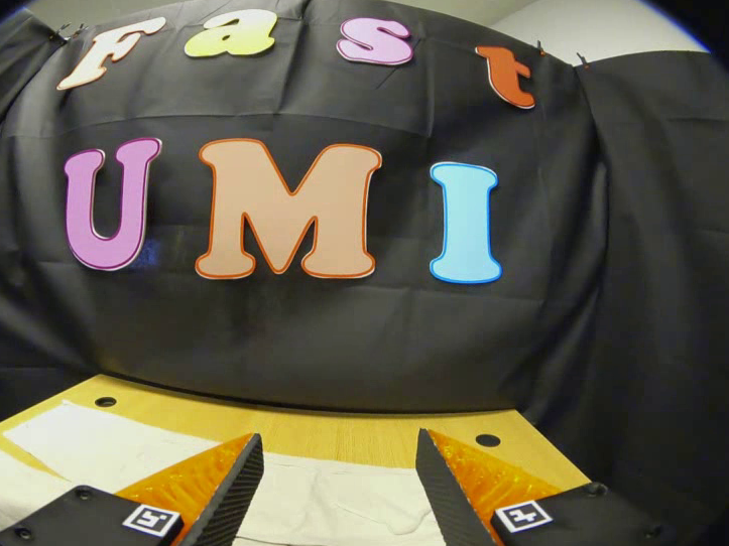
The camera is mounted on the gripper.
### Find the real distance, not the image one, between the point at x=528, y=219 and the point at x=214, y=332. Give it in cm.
77.2

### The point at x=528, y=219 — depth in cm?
70.8

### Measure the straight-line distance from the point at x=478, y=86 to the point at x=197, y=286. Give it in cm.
92.2

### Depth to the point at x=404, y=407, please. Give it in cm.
66.3

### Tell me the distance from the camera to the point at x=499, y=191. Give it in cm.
70.4

